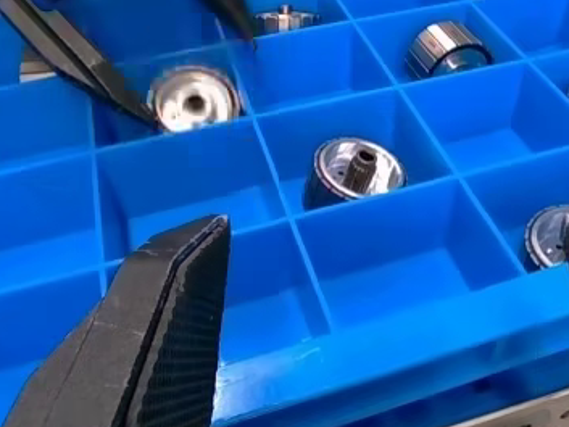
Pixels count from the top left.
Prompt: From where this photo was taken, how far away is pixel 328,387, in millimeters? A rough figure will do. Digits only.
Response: 133

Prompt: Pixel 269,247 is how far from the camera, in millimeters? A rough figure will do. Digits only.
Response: 190

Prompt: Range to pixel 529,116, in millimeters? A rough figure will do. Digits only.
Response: 238

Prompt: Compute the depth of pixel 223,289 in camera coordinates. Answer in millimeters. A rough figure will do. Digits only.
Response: 95

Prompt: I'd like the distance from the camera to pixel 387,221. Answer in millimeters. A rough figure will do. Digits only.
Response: 197

